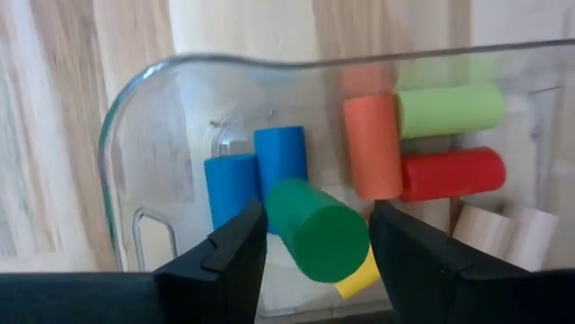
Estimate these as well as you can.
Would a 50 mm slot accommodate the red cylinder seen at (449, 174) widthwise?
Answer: Yes
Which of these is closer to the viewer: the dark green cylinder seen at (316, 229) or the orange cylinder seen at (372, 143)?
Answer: dark green cylinder
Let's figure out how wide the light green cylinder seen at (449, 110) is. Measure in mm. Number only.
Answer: 29
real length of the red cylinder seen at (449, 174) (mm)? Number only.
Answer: 65
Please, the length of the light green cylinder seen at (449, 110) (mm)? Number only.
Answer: 65
